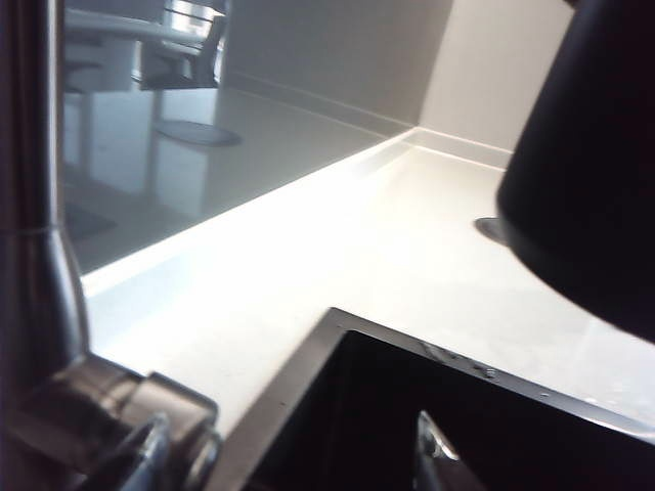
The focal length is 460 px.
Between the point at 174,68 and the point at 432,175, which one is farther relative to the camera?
the point at 432,175

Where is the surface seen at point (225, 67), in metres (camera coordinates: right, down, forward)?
(-0.090, -0.146, 0.379)

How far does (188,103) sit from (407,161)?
80.8cm

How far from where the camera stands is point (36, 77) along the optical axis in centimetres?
13.6

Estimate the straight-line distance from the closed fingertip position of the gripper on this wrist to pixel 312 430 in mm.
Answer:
279

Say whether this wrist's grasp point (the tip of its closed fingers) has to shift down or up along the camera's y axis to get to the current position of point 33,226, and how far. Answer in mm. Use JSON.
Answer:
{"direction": "up", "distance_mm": 45}

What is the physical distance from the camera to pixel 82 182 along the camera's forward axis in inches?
11.05

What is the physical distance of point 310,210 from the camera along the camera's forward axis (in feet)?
2.079

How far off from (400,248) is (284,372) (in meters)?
0.302

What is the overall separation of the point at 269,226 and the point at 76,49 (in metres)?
0.296

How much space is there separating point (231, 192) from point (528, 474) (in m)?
0.358

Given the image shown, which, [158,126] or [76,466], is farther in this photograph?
[158,126]

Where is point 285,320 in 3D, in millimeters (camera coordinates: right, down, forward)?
(-42, 61, 384)

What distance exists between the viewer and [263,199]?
508 millimetres

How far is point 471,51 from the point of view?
1.129 meters

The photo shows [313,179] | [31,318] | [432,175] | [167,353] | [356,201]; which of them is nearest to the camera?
[31,318]

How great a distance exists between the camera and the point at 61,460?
16.8 centimetres

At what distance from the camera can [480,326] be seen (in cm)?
44.8

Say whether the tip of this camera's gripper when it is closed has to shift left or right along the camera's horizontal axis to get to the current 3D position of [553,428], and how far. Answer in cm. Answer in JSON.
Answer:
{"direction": "right", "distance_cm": 17.9}

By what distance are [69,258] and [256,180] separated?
13.23 inches

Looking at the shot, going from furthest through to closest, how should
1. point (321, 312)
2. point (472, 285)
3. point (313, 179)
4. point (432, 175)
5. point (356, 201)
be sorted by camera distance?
point (432, 175) > point (356, 201) > point (313, 179) > point (472, 285) > point (321, 312)

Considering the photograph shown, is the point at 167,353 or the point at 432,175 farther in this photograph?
the point at 432,175

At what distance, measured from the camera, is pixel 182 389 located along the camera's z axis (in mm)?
174

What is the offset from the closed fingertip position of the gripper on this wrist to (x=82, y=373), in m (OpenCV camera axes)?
(-0.084, 0.009, 0.076)

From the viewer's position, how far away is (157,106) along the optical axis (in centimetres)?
31.9

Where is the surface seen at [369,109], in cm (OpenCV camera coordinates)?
(5.9, -23.8, 80.7)
